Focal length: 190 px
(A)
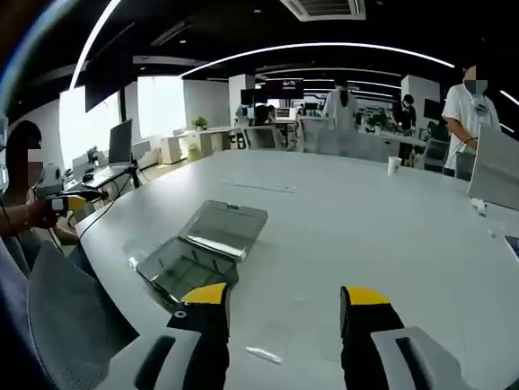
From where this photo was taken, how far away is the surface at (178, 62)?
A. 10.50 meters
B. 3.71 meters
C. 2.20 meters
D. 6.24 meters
B
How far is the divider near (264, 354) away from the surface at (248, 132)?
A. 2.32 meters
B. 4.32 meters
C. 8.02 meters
A
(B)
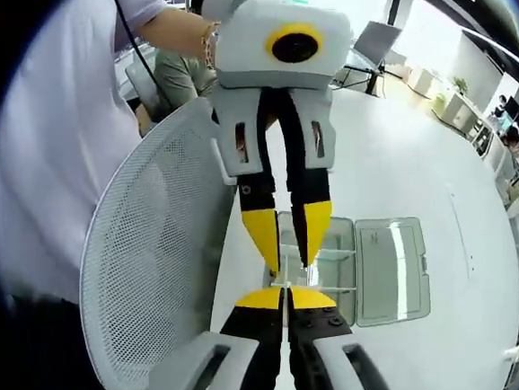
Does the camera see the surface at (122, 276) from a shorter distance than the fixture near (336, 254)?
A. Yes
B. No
A
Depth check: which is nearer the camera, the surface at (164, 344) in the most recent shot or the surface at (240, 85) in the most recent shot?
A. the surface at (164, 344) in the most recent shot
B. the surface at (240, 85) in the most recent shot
B
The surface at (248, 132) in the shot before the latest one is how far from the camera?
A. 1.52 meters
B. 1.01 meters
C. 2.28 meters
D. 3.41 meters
C
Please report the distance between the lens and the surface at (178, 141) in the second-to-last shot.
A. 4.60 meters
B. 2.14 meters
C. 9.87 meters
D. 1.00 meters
A
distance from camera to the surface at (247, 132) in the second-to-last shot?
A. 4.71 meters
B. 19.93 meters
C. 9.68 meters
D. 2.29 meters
D
